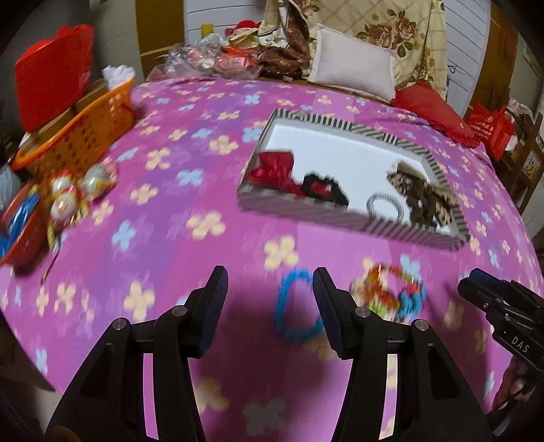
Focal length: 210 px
Prompt: Depth to the surface at 357,204, please. I need it in centimeters.
Response: 26.1 centimetres

Prompt: Depth to the surface at 188,147, please. I need it in centimeters.
Response: 30.7 centimetres

Prompt: Depth to the surface at 375,98, please. I need it in centimeters.
Response: 70.1 centimetres

Prompt: Depth to the surface at 98,195, please. I need it in centimeters.
Response: 23.8 centimetres

Prompt: Depth to the surface at 290,143, please. I need it in centimeters.
Response: 33.7 centimetres

Prompt: Depth to the surface at 217,55, please. I need it in centimeters.
Response: 65.9 centimetres

Prompt: What depth does the camera see the surface at 180,63 at (centimeters)?
Response: 56.2 centimetres

Prompt: Can you estimate how far the surface at 180,63 is from the surface at 290,143 (centimeters)?
Response: 62.9 centimetres

